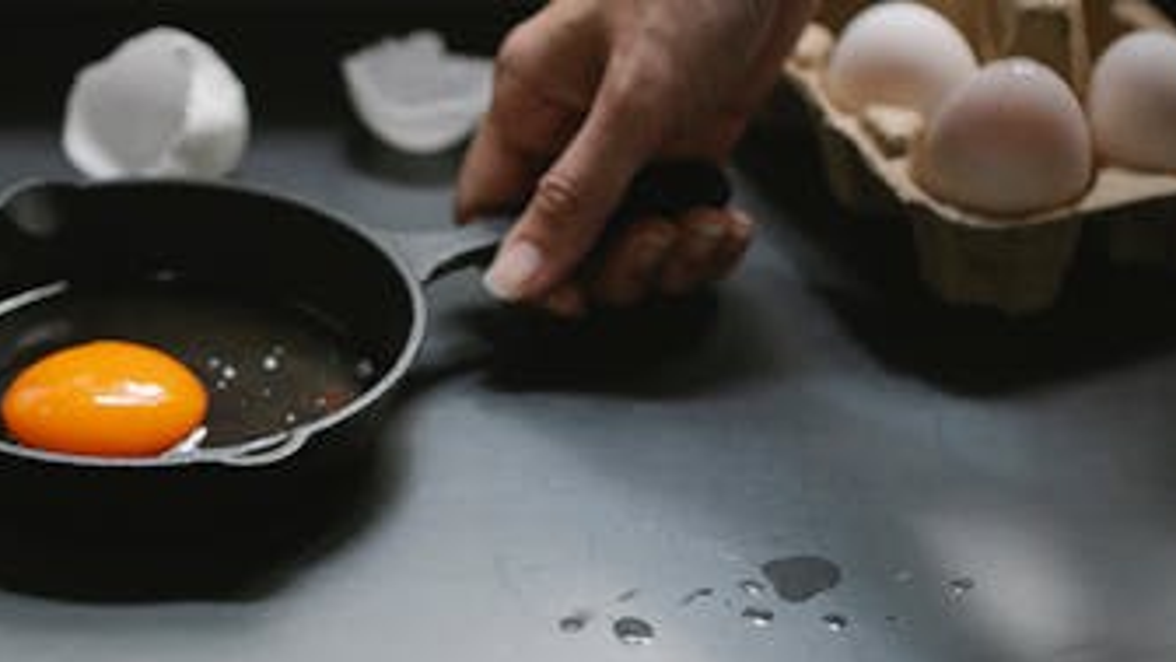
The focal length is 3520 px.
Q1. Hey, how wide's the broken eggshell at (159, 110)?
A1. 4.6 cm or so.

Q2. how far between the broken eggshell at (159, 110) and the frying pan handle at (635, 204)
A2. About 12.8 cm.

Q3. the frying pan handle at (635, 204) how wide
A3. Maybe 2.2 cm.

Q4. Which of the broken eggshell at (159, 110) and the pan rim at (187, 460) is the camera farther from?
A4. The broken eggshell, by depth.

